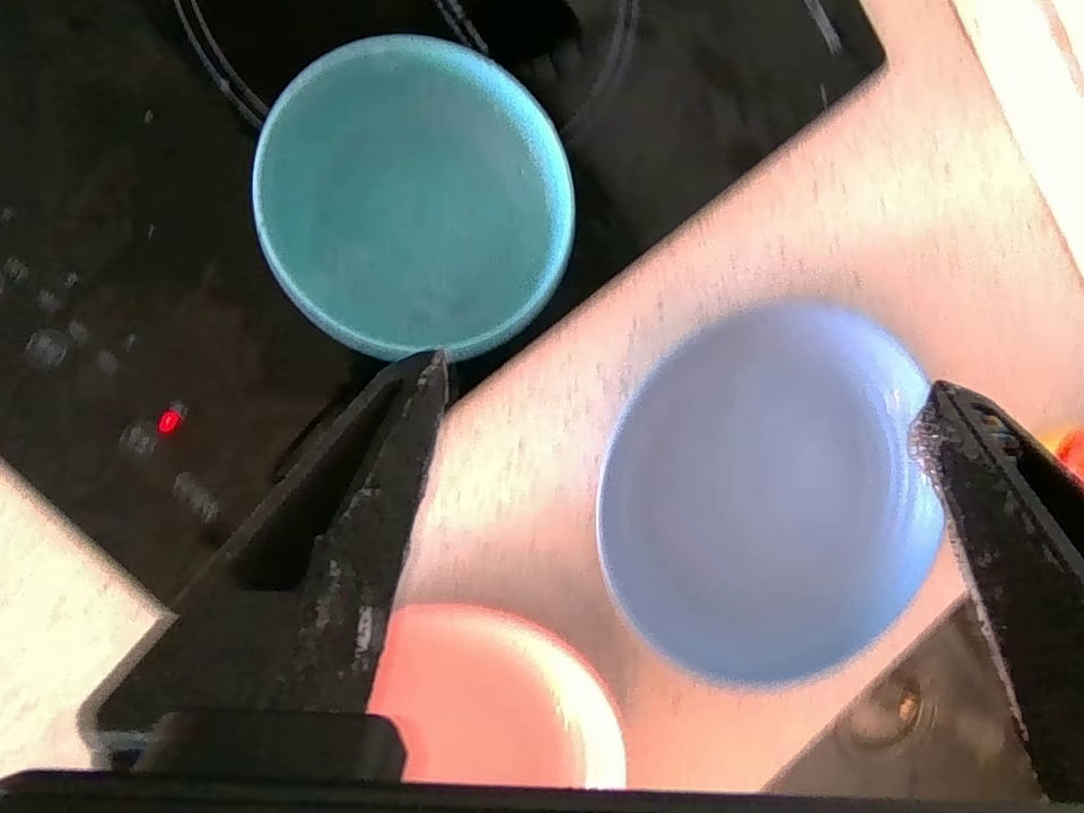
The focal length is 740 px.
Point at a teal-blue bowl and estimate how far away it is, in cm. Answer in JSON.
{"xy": [412, 167], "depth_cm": 31.5}
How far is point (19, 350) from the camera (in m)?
0.301
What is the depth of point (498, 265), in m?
0.329
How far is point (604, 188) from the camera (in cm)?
35.5
